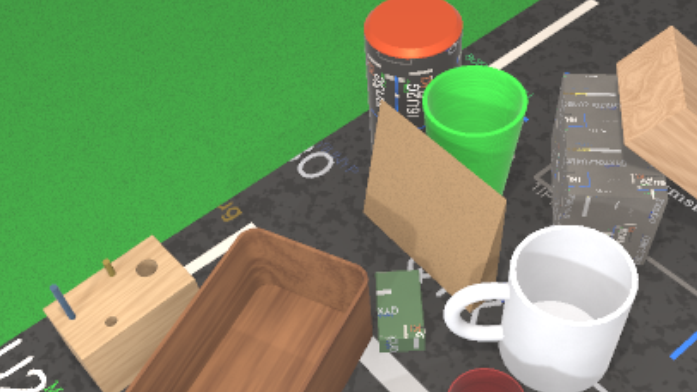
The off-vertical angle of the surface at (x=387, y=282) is 90 degrees.
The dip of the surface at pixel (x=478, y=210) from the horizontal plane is 78 degrees.
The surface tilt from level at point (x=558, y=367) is 90 degrees.
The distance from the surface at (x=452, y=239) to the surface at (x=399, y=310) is 5.7 cm.
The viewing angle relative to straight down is 41 degrees.
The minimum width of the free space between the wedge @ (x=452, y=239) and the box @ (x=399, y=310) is 1.1 cm.
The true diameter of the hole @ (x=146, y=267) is 1.4 cm.
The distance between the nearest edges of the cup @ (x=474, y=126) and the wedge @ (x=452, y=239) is 0.9 cm.
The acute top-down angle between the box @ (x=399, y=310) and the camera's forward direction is 3 degrees.
